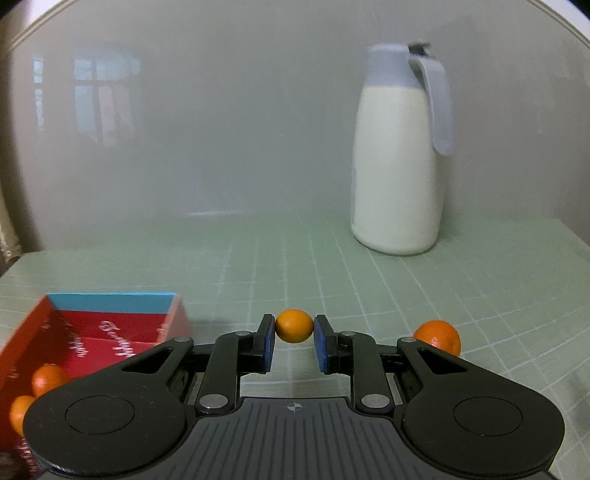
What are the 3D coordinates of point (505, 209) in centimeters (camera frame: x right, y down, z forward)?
(43.6, -9.7, 44.6)

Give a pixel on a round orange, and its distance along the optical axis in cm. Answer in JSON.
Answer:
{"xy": [438, 333], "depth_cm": 18.0}

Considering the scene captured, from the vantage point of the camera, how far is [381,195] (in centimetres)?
31.4

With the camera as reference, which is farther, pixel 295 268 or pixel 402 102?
pixel 295 268

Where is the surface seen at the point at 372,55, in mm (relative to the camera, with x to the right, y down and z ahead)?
(91, -236, 253)

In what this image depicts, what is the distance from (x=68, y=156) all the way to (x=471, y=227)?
0.766 metres

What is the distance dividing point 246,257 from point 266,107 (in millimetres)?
224

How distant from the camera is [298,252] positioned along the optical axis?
1.198 feet

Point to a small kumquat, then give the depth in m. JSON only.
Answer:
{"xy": [294, 325], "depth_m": 0.132}

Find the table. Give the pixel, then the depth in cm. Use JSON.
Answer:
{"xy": [479, 295], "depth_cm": 26.2}

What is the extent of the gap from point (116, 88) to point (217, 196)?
0.911 feet

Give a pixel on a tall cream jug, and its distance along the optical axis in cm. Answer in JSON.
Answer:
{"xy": [398, 162], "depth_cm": 28.5}

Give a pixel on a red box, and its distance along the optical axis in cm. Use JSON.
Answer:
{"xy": [92, 332], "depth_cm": 21.7}

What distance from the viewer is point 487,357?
0.189m

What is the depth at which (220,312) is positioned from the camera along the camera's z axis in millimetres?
269

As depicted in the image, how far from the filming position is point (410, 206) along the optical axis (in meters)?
0.307

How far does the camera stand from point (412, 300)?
269mm

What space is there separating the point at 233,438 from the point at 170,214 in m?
0.460

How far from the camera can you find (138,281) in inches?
12.63

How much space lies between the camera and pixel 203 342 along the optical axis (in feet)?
0.766

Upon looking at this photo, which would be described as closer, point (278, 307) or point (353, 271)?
point (278, 307)

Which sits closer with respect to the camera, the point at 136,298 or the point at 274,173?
the point at 136,298
